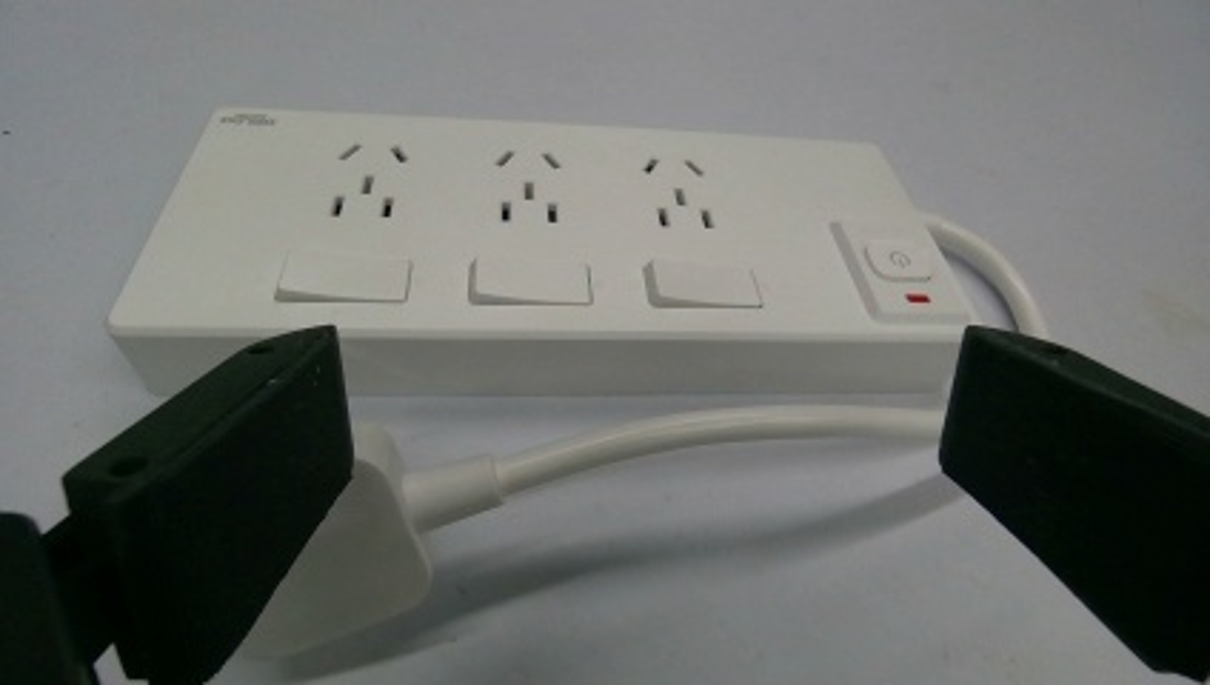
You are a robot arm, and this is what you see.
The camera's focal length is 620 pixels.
[INFO] the white plug at (x=349, y=549) camera range: 4.3 inches
[INFO] the power strip at (x=572, y=244) longest visible dimension: 9.8 inches
[INFO] spatial distance the power strip at (x=572, y=244) to the white plug at (x=349, y=549): 3.6 inches
[INFO] the power strip at (x=572, y=244) depth (from camera): 6.5 inches
